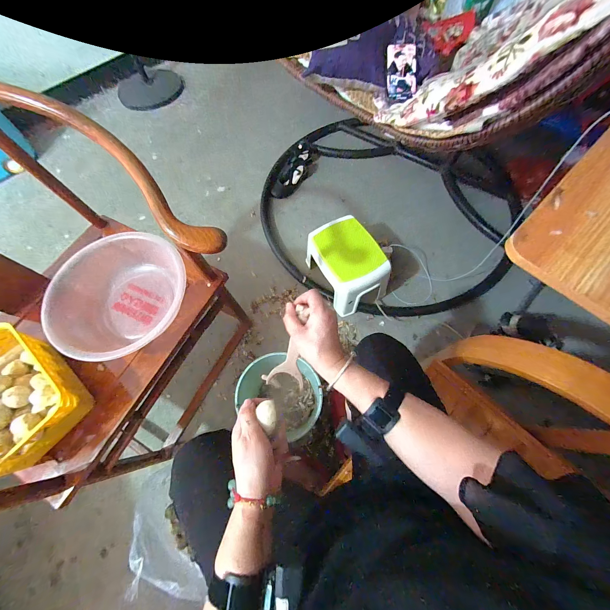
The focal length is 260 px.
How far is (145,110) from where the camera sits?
153.1 cm

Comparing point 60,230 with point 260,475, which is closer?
point 260,475

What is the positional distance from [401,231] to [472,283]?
0.392m

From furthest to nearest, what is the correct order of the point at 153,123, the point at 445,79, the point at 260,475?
the point at 153,123
the point at 445,79
the point at 260,475

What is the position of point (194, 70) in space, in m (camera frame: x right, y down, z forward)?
(-0.707, -1.504, 1.669)

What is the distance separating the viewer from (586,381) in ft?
1.289

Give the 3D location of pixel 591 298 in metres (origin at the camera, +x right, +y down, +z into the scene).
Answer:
(0.364, -0.008, 0.331)

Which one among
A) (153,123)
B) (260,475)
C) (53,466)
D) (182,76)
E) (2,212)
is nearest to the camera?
(260,475)

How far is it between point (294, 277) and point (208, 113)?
124.5 centimetres

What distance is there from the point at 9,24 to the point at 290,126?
1.444 m

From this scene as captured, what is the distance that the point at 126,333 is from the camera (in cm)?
62.1

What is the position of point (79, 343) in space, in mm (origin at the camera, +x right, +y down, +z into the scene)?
(-492, 83, 567)

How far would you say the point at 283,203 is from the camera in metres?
1.255

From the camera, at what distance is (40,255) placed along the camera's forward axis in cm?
119.0

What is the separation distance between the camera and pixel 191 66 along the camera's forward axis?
5.458 feet

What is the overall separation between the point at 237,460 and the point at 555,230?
537 mm

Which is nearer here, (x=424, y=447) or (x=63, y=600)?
(x=424, y=447)

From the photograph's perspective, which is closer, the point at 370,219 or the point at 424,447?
the point at 424,447

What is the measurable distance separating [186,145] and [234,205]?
1.779 feet

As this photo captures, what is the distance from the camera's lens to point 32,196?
1.273 meters

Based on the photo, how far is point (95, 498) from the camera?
0.841 metres

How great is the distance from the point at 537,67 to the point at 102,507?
1.532m

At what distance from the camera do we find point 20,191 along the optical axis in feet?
4.221
